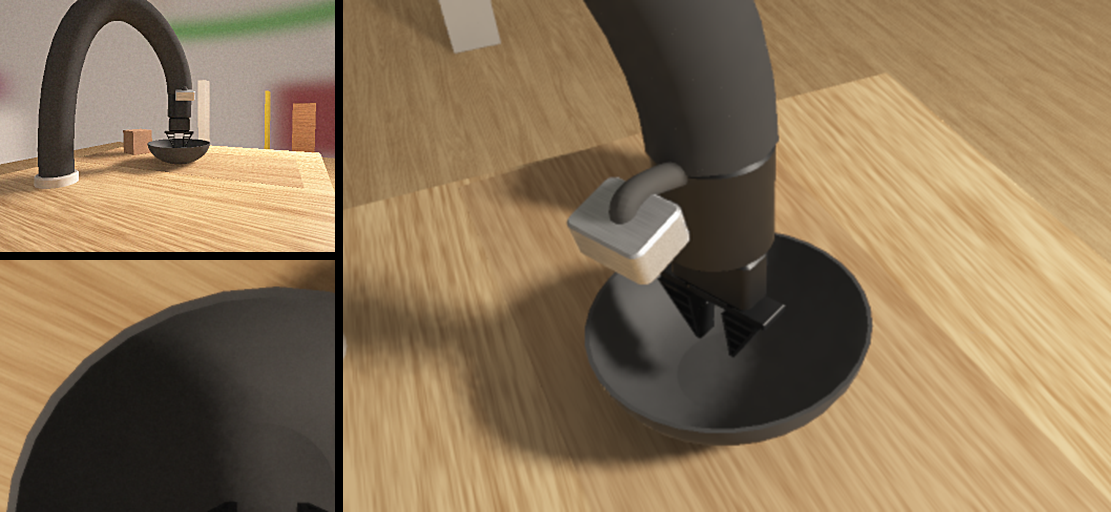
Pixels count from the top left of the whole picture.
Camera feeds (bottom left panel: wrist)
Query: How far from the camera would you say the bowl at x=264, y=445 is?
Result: 17.7 centimeters
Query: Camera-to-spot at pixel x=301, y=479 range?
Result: 17.7 centimeters
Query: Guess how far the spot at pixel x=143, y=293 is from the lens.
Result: 18.0 centimeters
